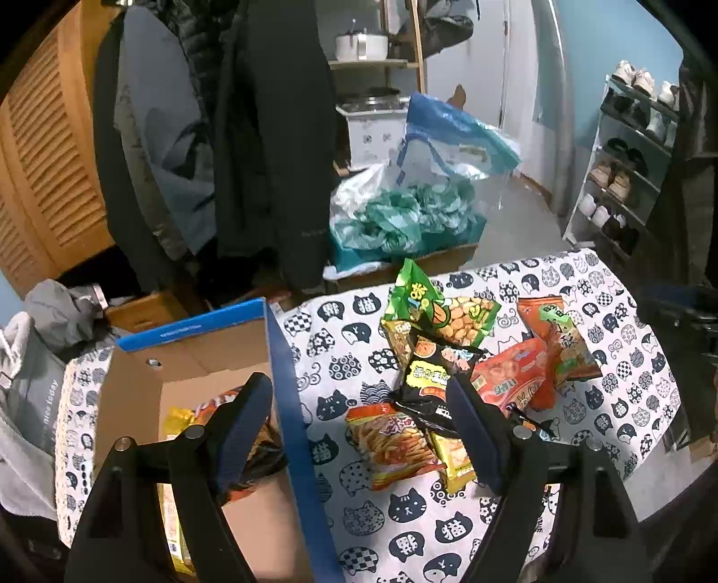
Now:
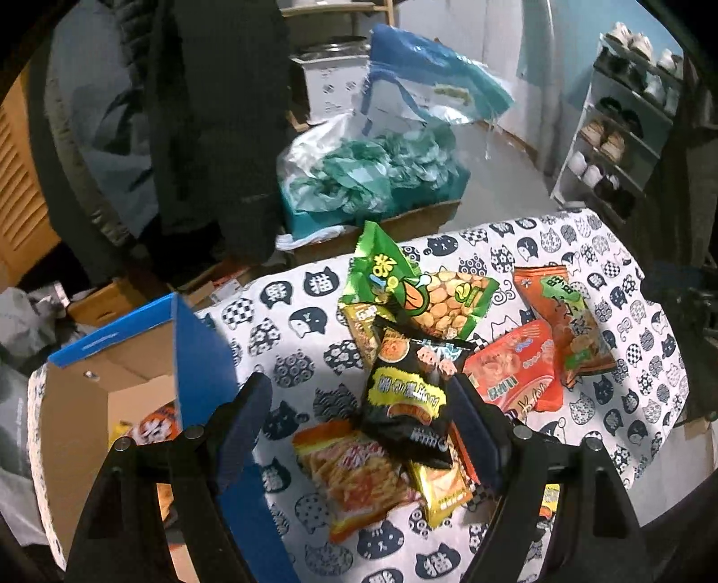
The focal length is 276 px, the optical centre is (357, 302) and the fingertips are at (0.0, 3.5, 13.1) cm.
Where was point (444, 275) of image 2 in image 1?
[461, 299]
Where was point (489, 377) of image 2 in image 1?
[495, 378]
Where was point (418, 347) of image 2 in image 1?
[442, 349]
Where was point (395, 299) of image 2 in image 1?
[426, 315]
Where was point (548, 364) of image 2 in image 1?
[541, 368]
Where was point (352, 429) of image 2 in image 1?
[392, 408]
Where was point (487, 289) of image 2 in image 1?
[492, 310]
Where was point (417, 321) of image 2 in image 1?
[441, 332]
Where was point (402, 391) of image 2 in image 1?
[430, 377]
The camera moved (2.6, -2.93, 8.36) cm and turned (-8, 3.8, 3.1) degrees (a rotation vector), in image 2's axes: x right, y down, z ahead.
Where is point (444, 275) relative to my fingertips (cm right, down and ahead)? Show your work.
Same point in image 1: (461, 299)
Lens distortion: small
With the camera's turn undone = (461, 299) rotated by (8, -3.8, -3.1) degrees = (440, 256)
Shift in y = 256 − 275 = -19 px
Pixels from centre = 256 − 302 = -46 px
Depth = (focal length × move down − pixels from centre × move ahead) ÷ shift = (276 × (-2.93) − (-46) × 8.36) ÷ (-19) = (-808.68 − (-384.56)) ÷ (-19) = -424.12 ÷ (-19) = 22.3 cm
Right of the camera ≈ 7.4 cm
Down from the camera ≈ -2.3 cm
From the fingertips = (right, down, depth) − fingertips = (7.4, -2.3, 22.3) − (0.0, 3.5, 13.1) = (7.4, -5.8, 9.2) cm
Between the fingers? no
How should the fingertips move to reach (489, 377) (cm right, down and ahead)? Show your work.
Same point in image 1: (495, 378)
Lens distortion: large, but it has little effect on this depth
With the camera's turn undone = (495, 378) rotated by (8, -3.8, -3.1) degrees = (472, 330)
Shift in y = 330 − 377 = -47 px
Pixels from centre = 330 − 302 = 28 px
Depth = (focal length × move down − pixels from centre × move ahead) ÷ shift = (276 × (-2.93) − 28 × 8.36) ÷ (-47) = (-808.68 − 234.08) ÷ (-47) = -1042.76 ÷ (-47) = 22.2 cm
Right of the camera ≈ 12.0 cm
Down from the camera ≈ 6.8 cm
From the fingertips = (right, down, depth) − fingertips = (12.0, 6.8, 22.2) − (0.0, 3.5, 13.1) = (12.0, 3.3, 9.1) cm
Between the fingers? no
